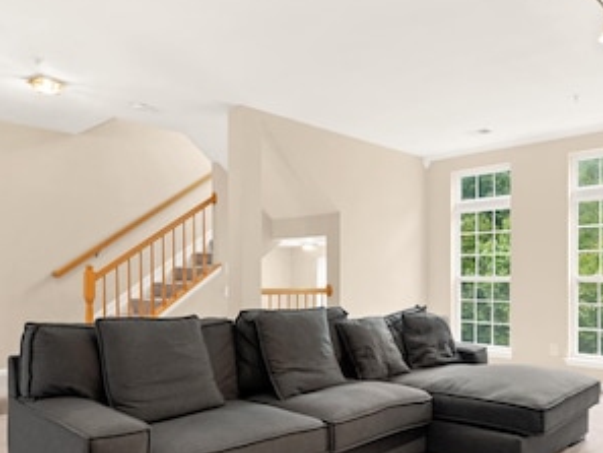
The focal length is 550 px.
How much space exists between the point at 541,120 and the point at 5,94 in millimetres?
4796

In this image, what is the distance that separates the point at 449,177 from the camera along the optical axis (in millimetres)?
6620

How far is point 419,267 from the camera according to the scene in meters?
6.68

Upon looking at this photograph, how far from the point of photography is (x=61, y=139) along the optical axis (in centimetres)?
685

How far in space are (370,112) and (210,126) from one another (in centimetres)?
170

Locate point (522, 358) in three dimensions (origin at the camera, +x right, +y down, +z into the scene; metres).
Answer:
(2.44, 1.45, 5.63)

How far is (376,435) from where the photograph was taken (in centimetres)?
285

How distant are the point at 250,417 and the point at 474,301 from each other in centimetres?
436

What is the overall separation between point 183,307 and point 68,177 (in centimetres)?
192

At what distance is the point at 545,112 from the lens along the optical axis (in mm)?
4920

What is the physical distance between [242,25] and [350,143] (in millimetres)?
2606

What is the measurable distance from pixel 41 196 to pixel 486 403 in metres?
5.43

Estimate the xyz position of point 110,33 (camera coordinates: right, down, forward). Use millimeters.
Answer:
(-1146, -1186, 3947)

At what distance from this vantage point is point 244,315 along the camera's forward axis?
3.43m

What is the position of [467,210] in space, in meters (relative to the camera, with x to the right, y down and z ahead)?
(2.04, -0.19, 6.49)

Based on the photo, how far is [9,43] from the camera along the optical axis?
14.0ft

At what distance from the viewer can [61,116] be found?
6.12m

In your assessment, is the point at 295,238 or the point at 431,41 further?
the point at 295,238

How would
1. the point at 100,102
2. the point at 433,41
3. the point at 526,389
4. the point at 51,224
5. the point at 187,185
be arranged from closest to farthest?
the point at 526,389, the point at 433,41, the point at 100,102, the point at 51,224, the point at 187,185

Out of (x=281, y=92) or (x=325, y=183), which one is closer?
(x=281, y=92)

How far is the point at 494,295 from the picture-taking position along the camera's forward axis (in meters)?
6.12

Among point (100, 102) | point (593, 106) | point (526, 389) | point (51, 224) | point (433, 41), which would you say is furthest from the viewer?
point (51, 224)

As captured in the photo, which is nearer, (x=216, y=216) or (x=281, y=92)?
(x=281, y=92)
